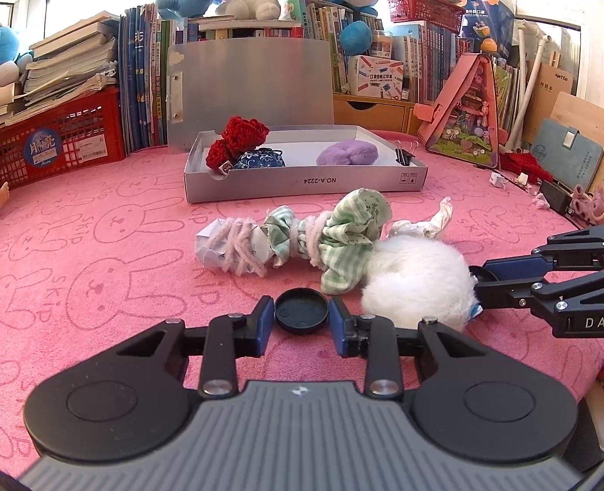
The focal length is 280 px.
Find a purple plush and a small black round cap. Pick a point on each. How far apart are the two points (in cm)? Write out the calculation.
Purple plush: pixel (351, 152), depth: about 33.8 cm
Small black round cap: pixel (301, 309), depth: about 16.7 cm
Gap in the image plane: about 16.2 cm
Depth gap = 33.8 - 16.7 = 17.1 cm
Total distance = sqrt(gap in the image plane^2 + depth gap^2) = sqrt(16.2^2 + 17.1^2) = 23.6 cm
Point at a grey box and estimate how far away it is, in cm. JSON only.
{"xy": [301, 144], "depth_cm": 48.7}
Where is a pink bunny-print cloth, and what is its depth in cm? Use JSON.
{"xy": [97, 258], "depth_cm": 20.4}
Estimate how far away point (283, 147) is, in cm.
47.1
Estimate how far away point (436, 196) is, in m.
0.348
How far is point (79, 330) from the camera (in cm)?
14.0
